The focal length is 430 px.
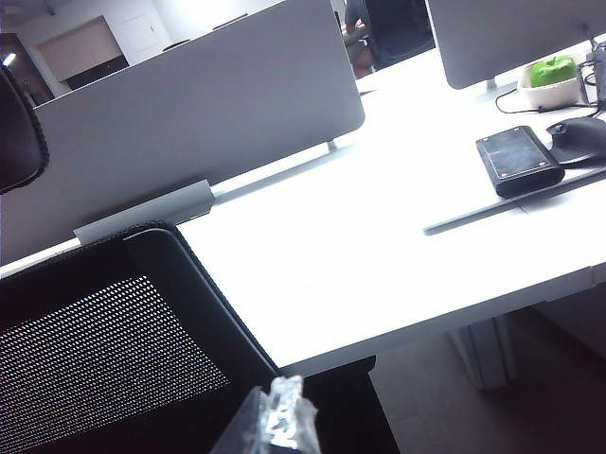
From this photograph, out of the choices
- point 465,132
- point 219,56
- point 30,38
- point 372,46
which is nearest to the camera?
point 465,132

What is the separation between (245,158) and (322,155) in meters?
0.207

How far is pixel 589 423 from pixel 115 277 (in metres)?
1.303

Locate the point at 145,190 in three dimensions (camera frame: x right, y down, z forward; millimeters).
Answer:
(-441, -95, 1168)

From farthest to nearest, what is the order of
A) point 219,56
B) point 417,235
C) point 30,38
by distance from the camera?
point 30,38, point 219,56, point 417,235

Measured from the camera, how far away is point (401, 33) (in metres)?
2.223

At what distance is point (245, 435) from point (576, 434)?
1.372 m

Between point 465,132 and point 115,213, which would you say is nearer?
point 465,132

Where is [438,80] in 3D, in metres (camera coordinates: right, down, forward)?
(0.420, -0.468, 1.394)

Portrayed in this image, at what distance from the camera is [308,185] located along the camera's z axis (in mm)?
977

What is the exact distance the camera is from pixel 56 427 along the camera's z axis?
1.466 feet

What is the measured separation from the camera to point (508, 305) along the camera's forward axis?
470mm

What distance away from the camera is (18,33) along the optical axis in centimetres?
465.6

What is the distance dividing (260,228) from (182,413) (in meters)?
0.440

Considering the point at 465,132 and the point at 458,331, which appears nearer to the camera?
the point at 465,132

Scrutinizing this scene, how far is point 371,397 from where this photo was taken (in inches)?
24.46

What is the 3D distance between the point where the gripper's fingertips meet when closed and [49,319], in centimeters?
34.0

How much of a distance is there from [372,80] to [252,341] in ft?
5.224

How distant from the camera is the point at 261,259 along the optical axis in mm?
737

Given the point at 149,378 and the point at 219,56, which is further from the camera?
the point at 219,56

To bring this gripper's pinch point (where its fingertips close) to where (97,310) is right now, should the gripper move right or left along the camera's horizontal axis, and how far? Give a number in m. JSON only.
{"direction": "left", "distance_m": 0.168}

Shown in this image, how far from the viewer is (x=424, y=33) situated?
7.304 ft

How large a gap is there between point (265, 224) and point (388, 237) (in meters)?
0.305

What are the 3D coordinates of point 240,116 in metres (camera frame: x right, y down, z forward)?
(-0.175, -0.280, 1.105)

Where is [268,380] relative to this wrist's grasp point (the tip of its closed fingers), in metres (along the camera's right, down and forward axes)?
(-0.033, 0.127, 0.362)

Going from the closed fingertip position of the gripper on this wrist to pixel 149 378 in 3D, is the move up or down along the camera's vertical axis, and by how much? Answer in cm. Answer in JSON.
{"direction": "down", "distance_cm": 11.3}

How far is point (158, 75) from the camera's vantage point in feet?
3.395
